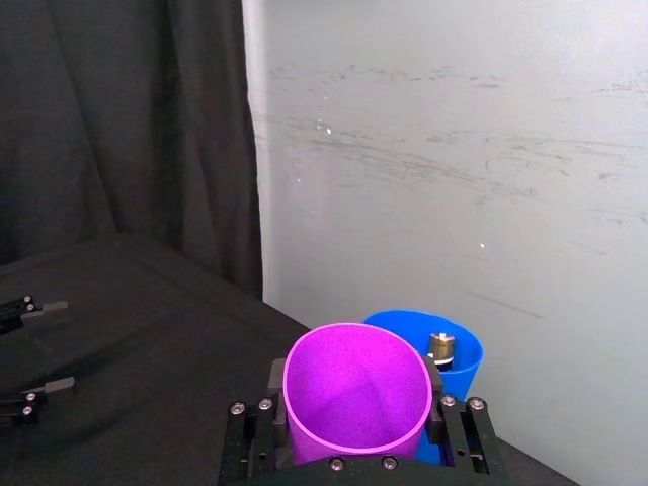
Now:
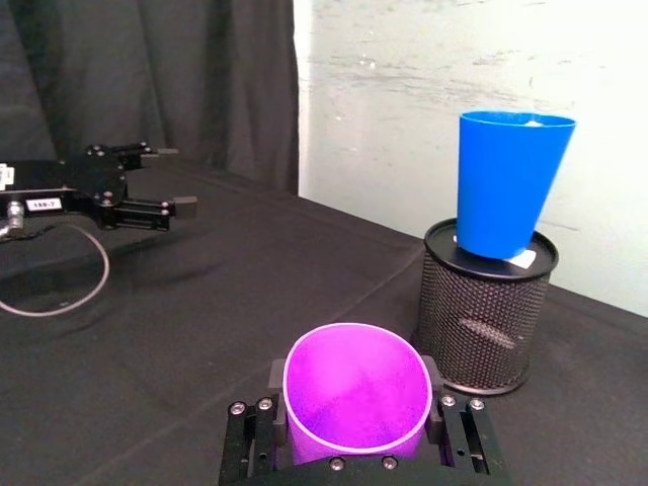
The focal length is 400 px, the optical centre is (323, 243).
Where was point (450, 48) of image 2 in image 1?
[404, 121]
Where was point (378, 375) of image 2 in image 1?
moved
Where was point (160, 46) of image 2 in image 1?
[100, 119]
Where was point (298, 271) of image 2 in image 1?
[214, 419]
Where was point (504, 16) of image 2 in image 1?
[457, 95]
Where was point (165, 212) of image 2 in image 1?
[32, 404]
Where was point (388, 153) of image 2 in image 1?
[348, 220]
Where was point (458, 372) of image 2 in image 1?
out of view
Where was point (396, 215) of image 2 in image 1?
[359, 282]
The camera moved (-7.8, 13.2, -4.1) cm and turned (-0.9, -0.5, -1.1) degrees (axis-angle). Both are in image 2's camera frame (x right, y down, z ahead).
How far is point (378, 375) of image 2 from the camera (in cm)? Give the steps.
In image 1: it moved, so can't triangulate
Estimated depth ≈ 16.5 cm
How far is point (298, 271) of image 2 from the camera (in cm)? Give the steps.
In image 1: (214, 419)
Lens distortion: small
Corrected for the turn = (214, 419) rotated by (0.9, 0.5, 1.1) degrees = (215, 409)
Disparity in y = 409 − 271 = 138 px
Pixels from centre = 409 − 243 = 166 px
Depth = (focal length × move down − pixels from centre × move ahead) ÷ disparity = (400 × 13.2 − 166 × (-4.1)) ÷ 138 = (5280 − (-680.6)) ÷ 138 = 5960.6 ÷ 138 = 43.2 cm
